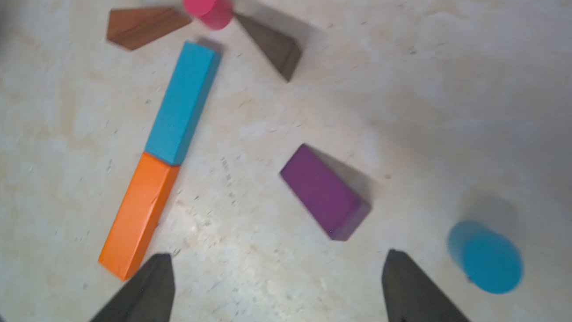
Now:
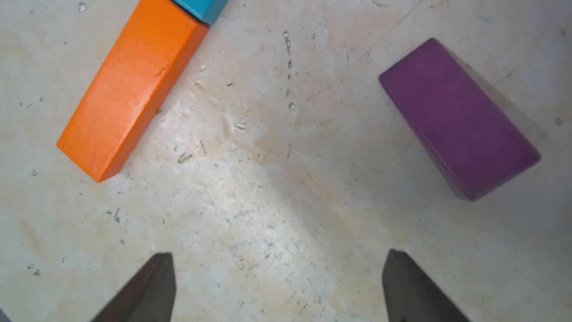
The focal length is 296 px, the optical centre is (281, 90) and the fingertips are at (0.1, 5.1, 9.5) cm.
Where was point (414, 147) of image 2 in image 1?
[309, 212]
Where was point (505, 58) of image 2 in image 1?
[346, 146]
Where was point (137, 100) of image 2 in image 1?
[143, 220]
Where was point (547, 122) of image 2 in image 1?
[381, 178]
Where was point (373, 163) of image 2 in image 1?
[288, 229]
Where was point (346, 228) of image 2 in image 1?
[282, 279]
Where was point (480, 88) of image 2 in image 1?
[331, 168]
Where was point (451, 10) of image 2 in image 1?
[309, 125]
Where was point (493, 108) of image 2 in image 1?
[338, 180]
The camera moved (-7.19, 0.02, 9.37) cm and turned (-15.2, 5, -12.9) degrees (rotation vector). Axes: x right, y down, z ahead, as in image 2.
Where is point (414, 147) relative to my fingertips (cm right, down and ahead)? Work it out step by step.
In image 1: (309, 212)
Lens distortion: small
With the camera's turn undone = (309, 212) rotated by (15.2, -5, 12.9) degrees = (265, 128)
Shift in x = 265 - 414 = -149 px
Pixels from centre = 265 - 281 = -16 px
Depth = (focal length * move right - pixels from centre * move ahead) / shift = (296 * (-7.19) - (-16) * 9.37) / (-149) = (-2128.24 - (-149.92)) / (-149) = -1978.32 / (-149) = 13.3 cm
Right of the camera: about 6.0 cm
Down from the camera: about 2.4 cm
Offset = (right, down, depth) - fingertips = (6.0, 2.4, 13.3) - (0.1, 5.1, 9.5) = (5.9, -2.7, 3.8) cm
Between the fingers? no
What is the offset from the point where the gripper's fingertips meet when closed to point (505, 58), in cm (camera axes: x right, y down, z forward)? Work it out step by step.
In image 1: (346, 146)
Lens distortion: small
With the camera's turn undone = (346, 146) rotated by (15.2, -5, 12.9) degrees = (314, 77)
Shift in x = 314 - 505 = -191 px
Pixels from centre = 314 - 281 = 33 px
Depth = (focal length * move right - pixels from centre * move ahead) / shift = (296 * (-7.19) - 33 * 9.37) / (-191) = (-2128.24 - 309.21) / (-191) = -2437.45 / (-191) = 12.8 cm
Right of the camera = (x - centre x) * depth / focal length = (505 - 281) * 12.8 / 296 = 9.7 cm
Down from the camera = (y - centre y) * depth / focal length = (58 - 90) * 12.8 / 296 = -1.4 cm
Offset = (right, down, depth) - fingertips = (9.7, -1.4, 12.8) - (0.1, 5.1, 9.5) = (9.6, -6.5, 3.3) cm
Between the fingers? no
